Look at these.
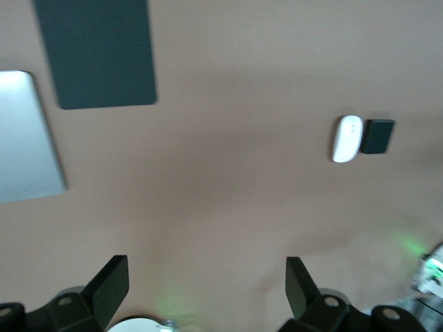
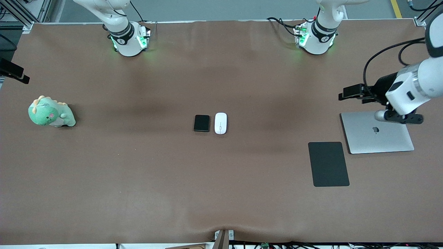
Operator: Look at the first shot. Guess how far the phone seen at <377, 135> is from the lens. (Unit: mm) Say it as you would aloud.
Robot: Six hundred thirty-seven millimetres
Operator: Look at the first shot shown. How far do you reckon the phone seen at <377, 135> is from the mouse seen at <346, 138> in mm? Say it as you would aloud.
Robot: Ninety millimetres
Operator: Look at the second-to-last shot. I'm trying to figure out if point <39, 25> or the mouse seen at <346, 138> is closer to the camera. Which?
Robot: Point <39, 25>
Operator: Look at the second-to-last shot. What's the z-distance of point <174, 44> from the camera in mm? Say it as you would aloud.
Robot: Four hundred fifty-eight millimetres
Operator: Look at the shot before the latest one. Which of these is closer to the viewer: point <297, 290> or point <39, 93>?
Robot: Point <297, 290>
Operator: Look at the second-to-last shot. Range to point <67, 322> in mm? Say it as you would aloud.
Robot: Eighty-nine millimetres
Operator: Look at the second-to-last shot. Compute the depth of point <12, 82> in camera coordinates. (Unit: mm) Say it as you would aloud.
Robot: Four hundred six millimetres
